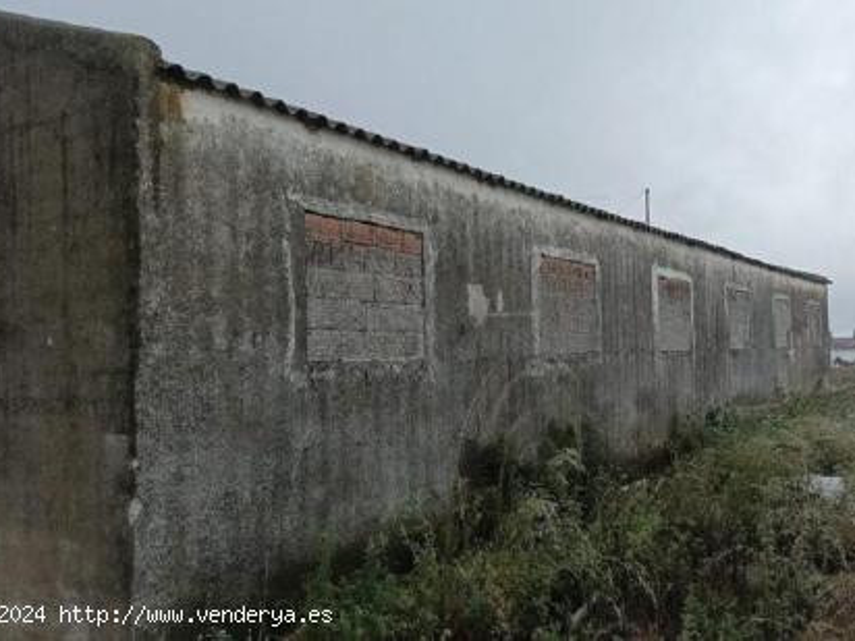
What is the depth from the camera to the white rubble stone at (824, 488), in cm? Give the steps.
Edges: (808, 485), (845, 488)
Actual span across the line of sight: about 30.7 cm
Apparent span = sqrt((845 - 808)^2 + (488 - 485)^2) = 37 px
Focal length: about 830 px
Depth = focal length * actual span / apparent span = 830 * 30.7 / 37 = 688.7 cm
